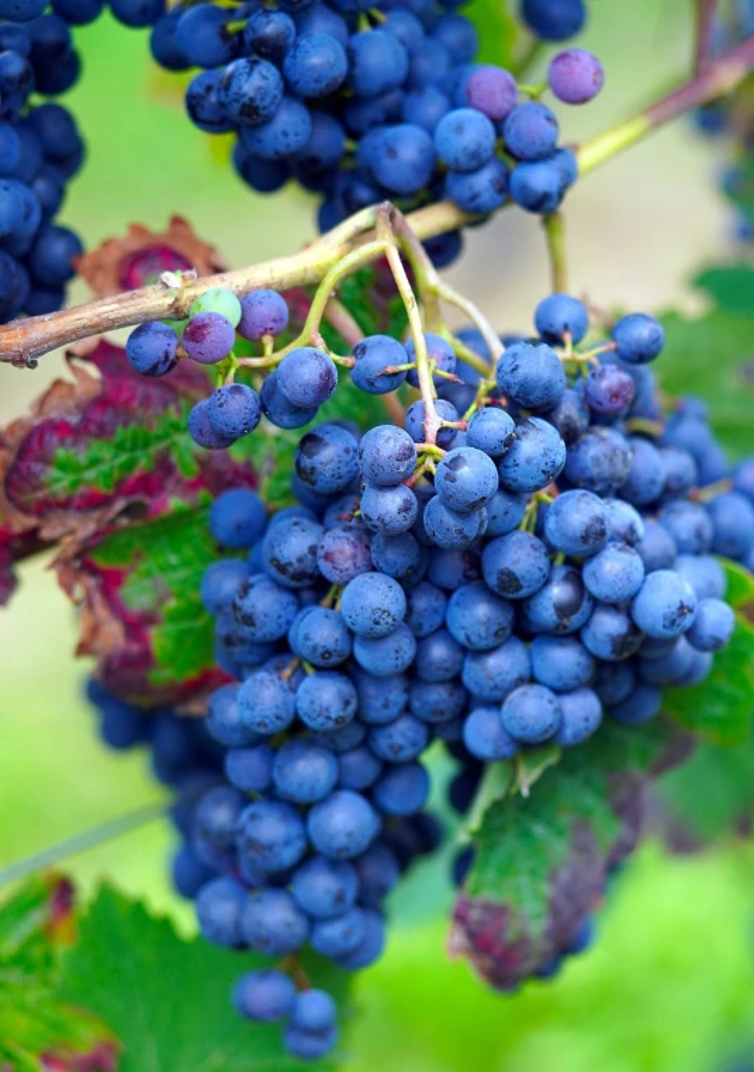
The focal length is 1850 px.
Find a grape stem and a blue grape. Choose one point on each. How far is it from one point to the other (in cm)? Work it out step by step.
Grape stem: pixel (414, 321), depth ~ 32.8 cm
Blue grape: pixel (342, 825), depth ~ 36.4 cm
Offset across the image ~ 9.6 cm
Depth offset = 36.4 - 32.8 = 3.6 cm
Straight-line distance = sqrt(offset across the image**2 + depth offset**2) = sqrt(9.6**2 + 3.6**2) = 10.3 cm
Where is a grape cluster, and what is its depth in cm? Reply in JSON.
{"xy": [445, 621], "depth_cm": 35.3}
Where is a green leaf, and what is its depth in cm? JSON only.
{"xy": [554, 820], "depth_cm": 40.9}
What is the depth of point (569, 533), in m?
0.34
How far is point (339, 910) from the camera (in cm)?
37.8
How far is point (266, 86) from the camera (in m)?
0.35
